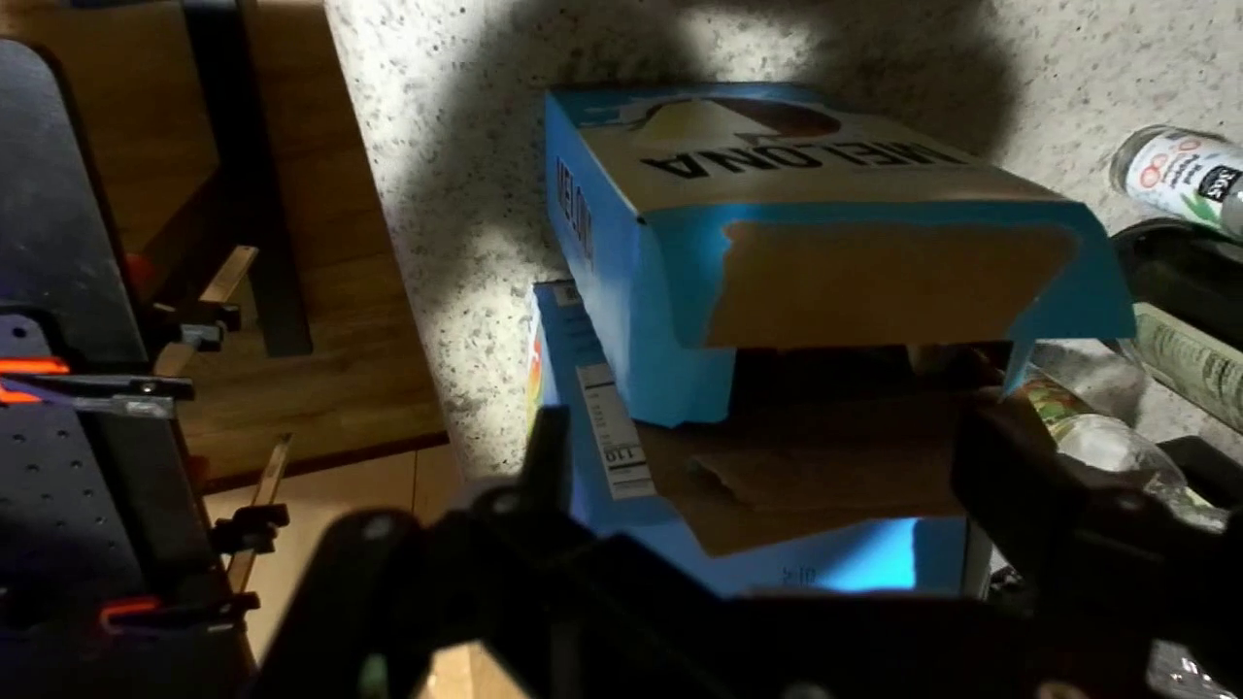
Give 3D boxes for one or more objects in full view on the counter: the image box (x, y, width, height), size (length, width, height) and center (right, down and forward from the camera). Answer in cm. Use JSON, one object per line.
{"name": "blue cardboard box", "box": [546, 83, 588, 343], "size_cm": [13.1, 6.0, 24.4], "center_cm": [4.3, -6.1, 27.9]}

